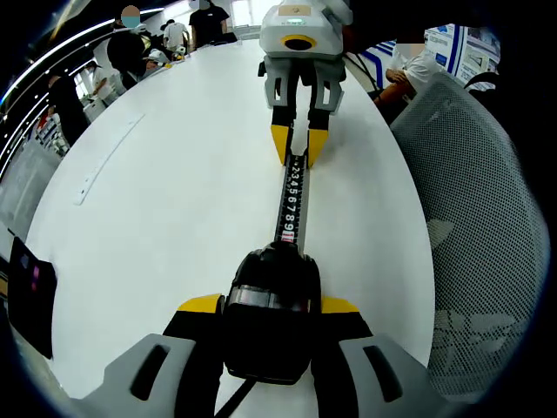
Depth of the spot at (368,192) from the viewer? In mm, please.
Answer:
Close to 199 mm.
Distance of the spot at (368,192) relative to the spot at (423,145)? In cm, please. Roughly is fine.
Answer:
Around 14 cm, point to point.
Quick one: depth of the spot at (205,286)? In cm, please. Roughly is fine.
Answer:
Roughly 15 cm from the viewpoint.
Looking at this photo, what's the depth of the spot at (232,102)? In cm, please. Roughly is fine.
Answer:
Depth: 33 cm.
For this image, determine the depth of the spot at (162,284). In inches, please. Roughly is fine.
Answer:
The depth is 6 in.
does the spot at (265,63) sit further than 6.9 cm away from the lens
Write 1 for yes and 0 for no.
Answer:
1
